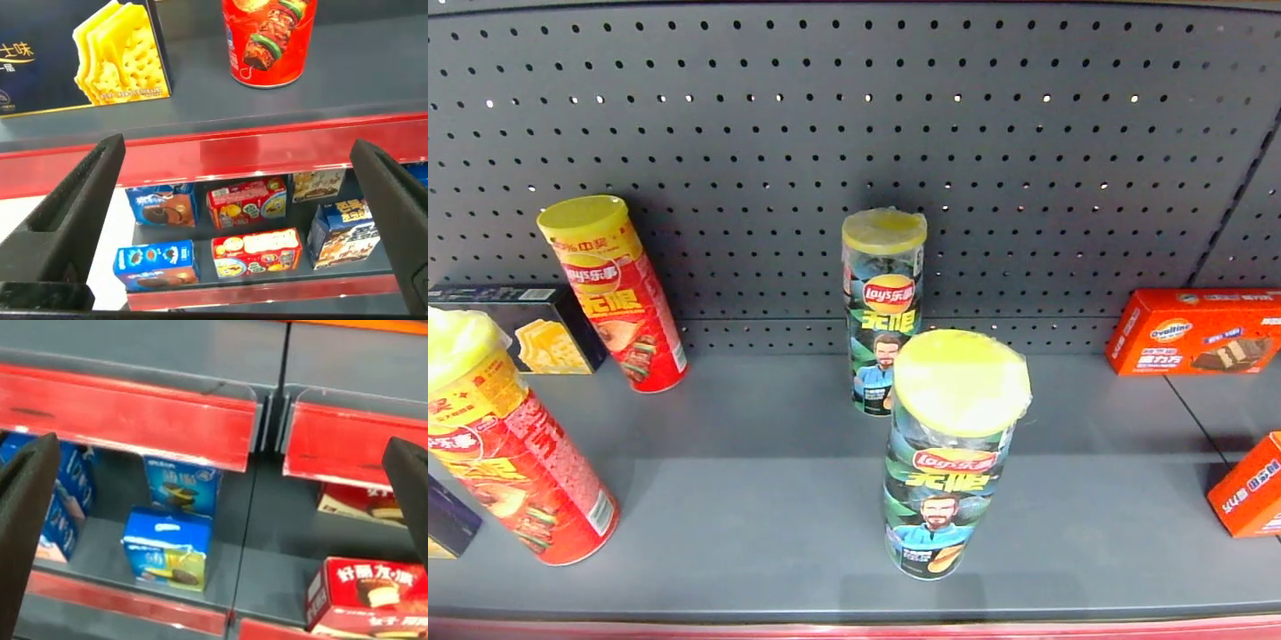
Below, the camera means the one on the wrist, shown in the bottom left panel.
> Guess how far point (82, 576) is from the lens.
around 22.6 in
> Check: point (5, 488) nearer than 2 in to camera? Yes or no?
no
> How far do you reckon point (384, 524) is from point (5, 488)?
around 24.0 in
